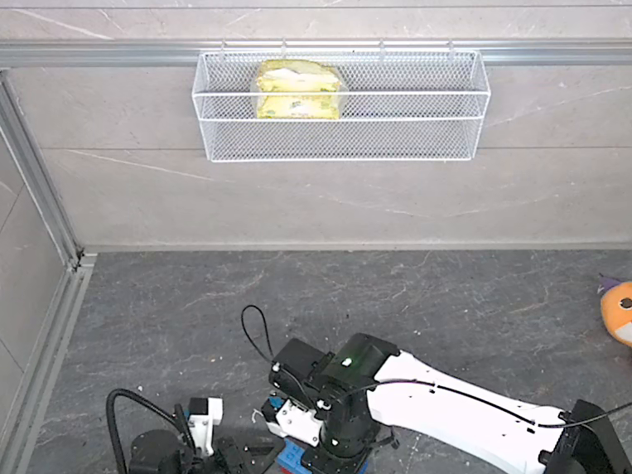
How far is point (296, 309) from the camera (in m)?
1.14
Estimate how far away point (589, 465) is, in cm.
55.3
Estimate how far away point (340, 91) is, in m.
0.91
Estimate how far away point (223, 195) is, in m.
1.18
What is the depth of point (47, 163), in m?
1.12
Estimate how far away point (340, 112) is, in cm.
89.6
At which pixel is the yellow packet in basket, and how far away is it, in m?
(274, 75), 0.881 m
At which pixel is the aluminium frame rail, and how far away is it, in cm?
(22, 422), 102.7 cm
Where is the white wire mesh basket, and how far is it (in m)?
(248, 106), 0.907 m
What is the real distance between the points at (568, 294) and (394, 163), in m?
0.42
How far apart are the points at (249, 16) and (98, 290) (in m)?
0.59
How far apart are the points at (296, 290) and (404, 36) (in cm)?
48.9
